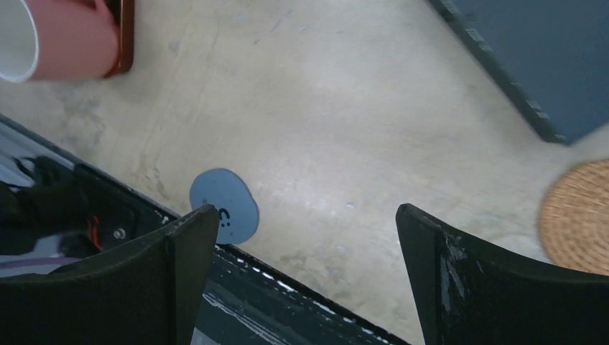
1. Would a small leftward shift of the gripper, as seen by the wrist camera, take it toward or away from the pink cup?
toward
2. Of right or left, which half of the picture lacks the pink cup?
right
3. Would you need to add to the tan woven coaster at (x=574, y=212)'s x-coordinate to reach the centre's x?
no
